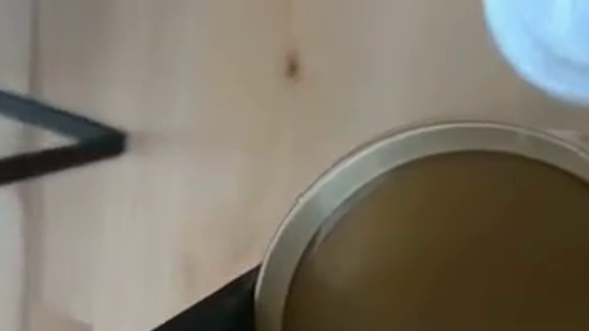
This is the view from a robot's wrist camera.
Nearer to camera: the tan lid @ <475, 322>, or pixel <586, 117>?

the tan lid @ <475, 322>

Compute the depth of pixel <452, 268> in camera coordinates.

81 millimetres

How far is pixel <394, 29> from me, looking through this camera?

230 millimetres

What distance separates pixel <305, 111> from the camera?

255 millimetres

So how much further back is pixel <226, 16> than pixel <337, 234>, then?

181 millimetres

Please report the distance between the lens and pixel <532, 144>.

78 millimetres

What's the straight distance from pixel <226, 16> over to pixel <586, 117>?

149 millimetres

